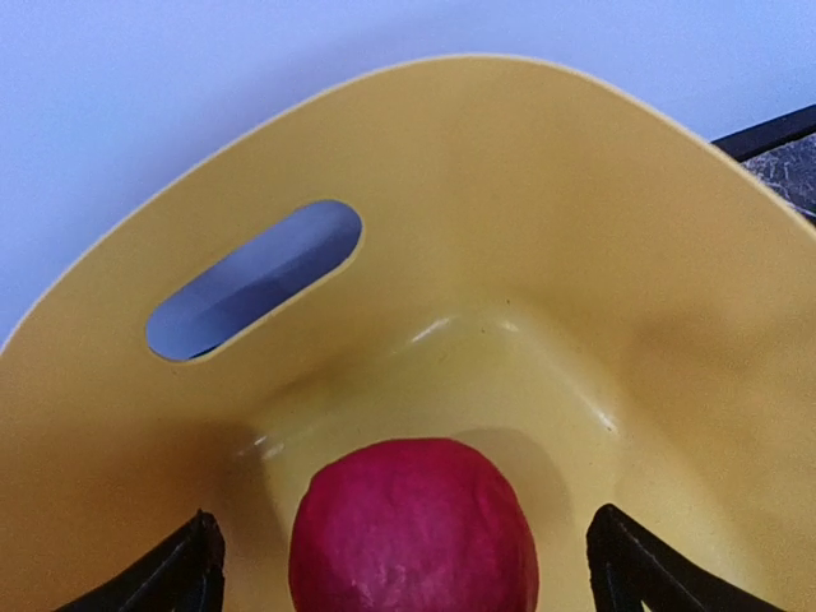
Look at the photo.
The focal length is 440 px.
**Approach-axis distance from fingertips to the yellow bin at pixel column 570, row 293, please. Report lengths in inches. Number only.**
3.0

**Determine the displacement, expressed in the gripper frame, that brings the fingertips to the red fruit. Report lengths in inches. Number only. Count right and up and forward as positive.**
0.0, 0.2, 0.0

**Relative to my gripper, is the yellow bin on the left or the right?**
right

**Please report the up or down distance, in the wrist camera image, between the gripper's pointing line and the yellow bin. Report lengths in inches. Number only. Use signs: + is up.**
1.2

